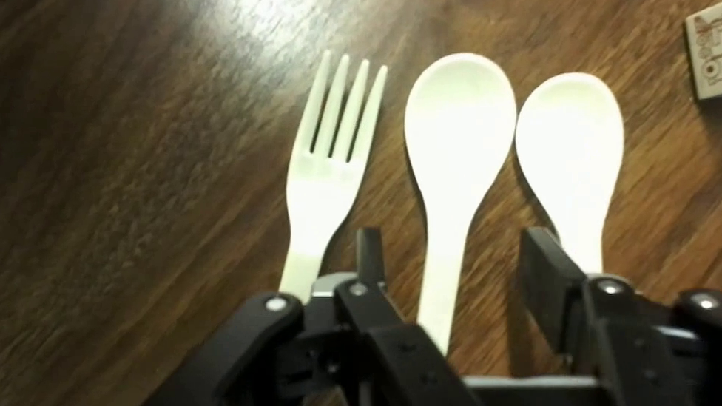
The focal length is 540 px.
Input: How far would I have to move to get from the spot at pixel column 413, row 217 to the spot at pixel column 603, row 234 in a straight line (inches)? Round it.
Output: around 3 inches
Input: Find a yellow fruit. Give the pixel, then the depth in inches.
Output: I can't tell, because I don't see any yellow fruit.
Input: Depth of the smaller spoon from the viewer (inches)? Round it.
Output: around 7 inches
